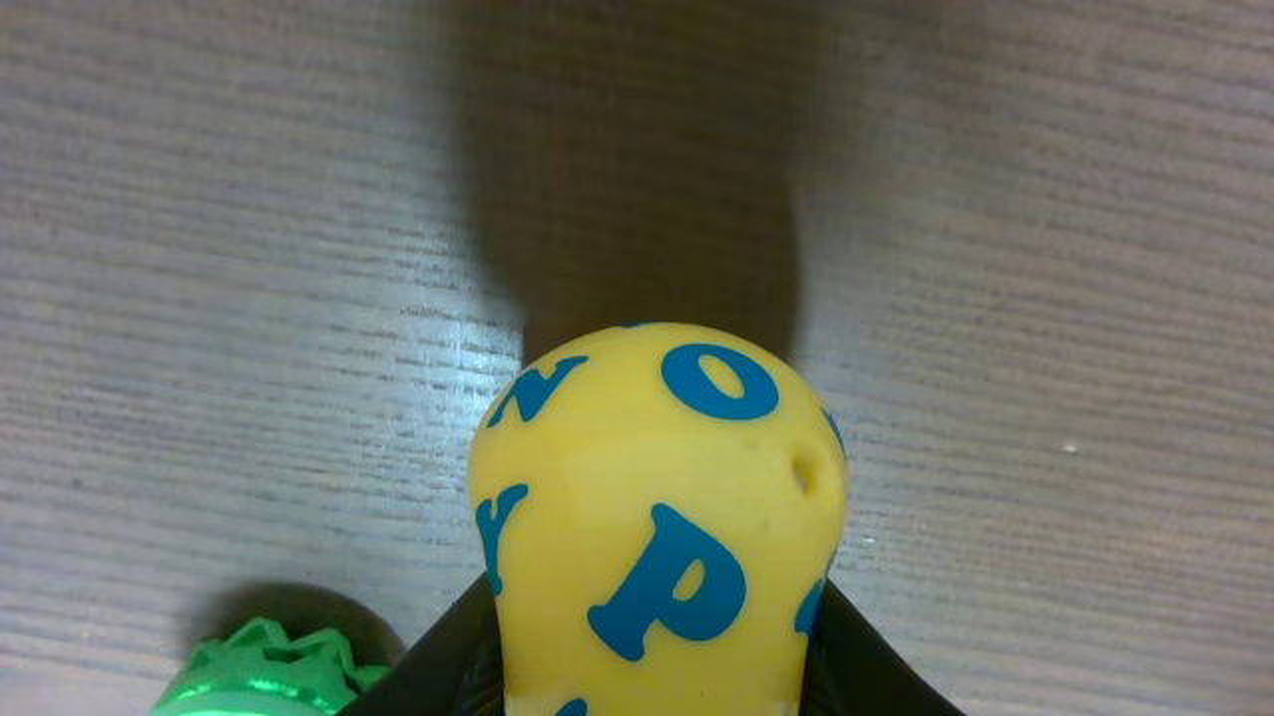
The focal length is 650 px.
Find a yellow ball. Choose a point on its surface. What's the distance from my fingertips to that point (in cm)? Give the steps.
Where the fingertips would meet: pixel (635, 588), depth ≈ 9.5 cm
Yellow ball: pixel (661, 474), depth ≈ 6.9 cm
Forward = object depth - fingertip depth = 6.9 - 9.5 = -2.6 cm
Right of the fingertips ≈ 0.3 cm
Down from the fingertips ≈ -2.2 cm
Distance = √(forward² + right² + down²) = √((-2.6)² + 0.3² + (-2.2)²) = 3.4 cm
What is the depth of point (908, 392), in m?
0.128
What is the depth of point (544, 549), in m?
0.069
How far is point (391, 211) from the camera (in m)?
0.110
